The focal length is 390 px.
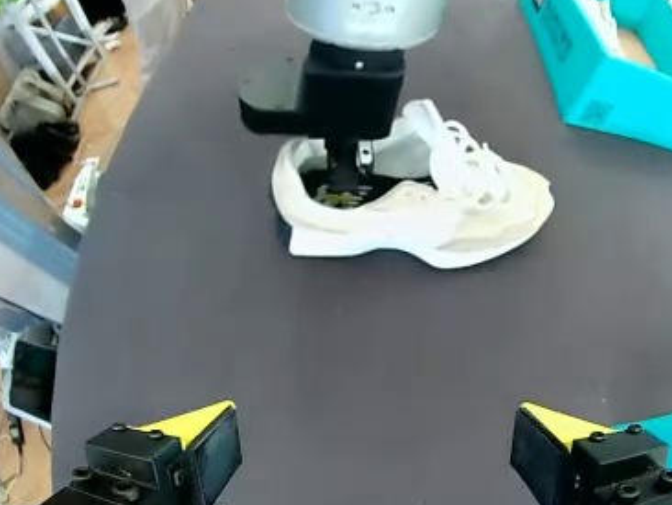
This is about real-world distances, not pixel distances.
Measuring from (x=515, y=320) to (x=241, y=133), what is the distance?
398mm

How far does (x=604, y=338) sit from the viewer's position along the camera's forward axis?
1.133 ft

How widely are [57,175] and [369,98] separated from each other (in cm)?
186.9

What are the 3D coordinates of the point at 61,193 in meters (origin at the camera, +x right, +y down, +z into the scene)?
(-1.267, -0.280, 1.433)

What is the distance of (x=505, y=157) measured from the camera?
0.44 metres

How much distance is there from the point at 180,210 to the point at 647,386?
1.944ft

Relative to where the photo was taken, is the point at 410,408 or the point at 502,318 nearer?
the point at 410,408

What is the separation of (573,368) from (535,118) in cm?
33.8

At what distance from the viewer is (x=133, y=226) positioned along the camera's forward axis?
1.433 ft

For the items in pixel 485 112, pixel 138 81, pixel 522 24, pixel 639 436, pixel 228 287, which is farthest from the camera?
pixel 138 81

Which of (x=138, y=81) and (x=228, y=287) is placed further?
(x=138, y=81)

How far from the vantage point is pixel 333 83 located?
231 mm

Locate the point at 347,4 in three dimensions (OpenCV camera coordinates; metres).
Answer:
(0.003, -0.129, 0.171)

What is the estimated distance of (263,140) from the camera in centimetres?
47.0

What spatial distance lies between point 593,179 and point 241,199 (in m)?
0.45

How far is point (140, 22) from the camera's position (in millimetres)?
865

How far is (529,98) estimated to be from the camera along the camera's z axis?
48.0cm

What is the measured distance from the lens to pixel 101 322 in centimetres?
39.2

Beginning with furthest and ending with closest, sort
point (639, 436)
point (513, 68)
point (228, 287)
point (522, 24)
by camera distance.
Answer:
point (522, 24)
point (513, 68)
point (228, 287)
point (639, 436)

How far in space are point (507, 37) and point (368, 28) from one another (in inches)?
20.17

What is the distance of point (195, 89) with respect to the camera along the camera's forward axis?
1.711 ft

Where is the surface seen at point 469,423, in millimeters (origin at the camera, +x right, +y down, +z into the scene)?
(125, 164, 329)

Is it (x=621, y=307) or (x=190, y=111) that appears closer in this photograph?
(x=621, y=307)
